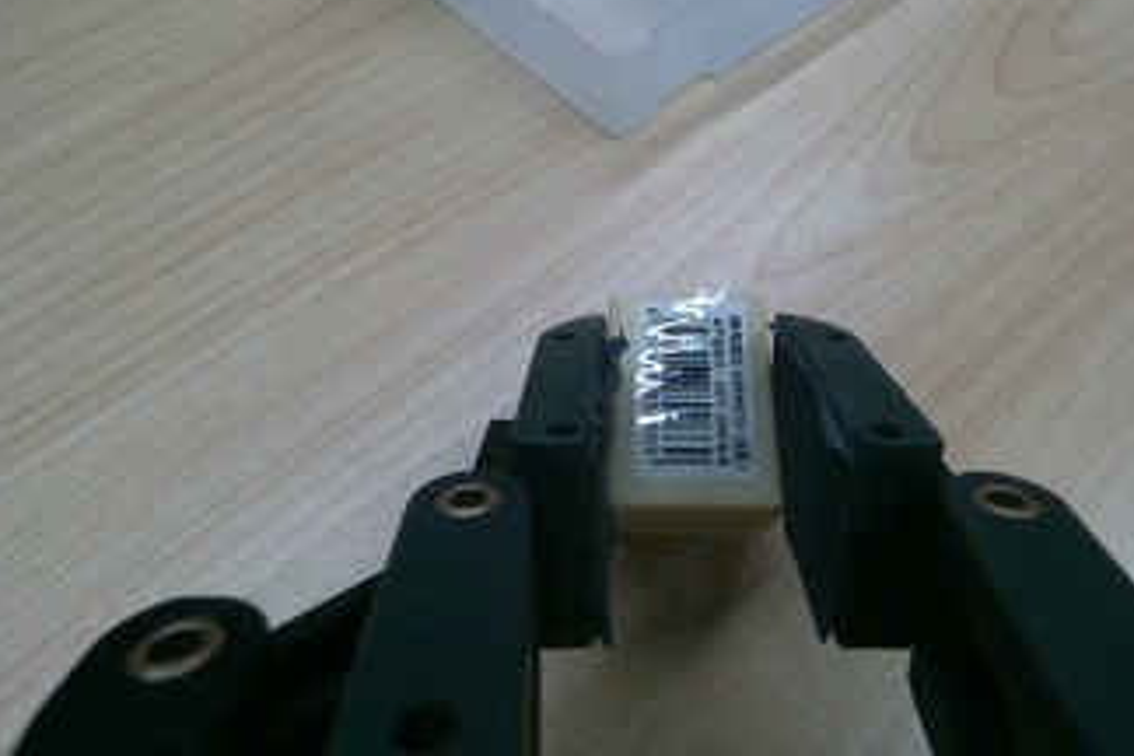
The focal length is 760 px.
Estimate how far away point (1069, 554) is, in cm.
6.2
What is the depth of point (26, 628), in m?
0.110
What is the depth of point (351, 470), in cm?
12.2
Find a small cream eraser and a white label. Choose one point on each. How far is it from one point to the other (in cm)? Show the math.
Small cream eraser: at (694, 463), depth ≈ 9.0 cm
White label: at (694, 383), depth ≈ 9.6 cm
Offset in the image plane ≈ 0.9 cm
Depth offset = 9.6 − 9.0 = 0.6 cm
Distance = √(offset in the image plane² + depth offset²) = √(0.9² + 0.6²) = 1.1 cm
